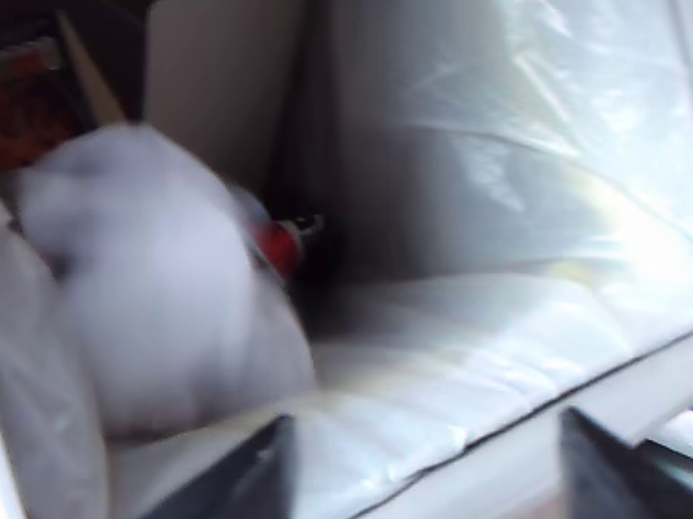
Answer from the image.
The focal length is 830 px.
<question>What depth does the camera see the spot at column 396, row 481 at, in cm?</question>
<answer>17.3 cm</answer>
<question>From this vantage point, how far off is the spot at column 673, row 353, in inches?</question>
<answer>8.4 in</answer>
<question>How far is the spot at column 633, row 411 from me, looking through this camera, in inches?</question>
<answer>7.7 in</answer>
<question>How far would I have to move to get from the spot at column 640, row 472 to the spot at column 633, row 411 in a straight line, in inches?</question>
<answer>3.8 in</answer>
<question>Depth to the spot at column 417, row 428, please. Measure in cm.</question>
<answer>18.5 cm</answer>
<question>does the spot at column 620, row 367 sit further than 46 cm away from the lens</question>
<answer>Nope</answer>
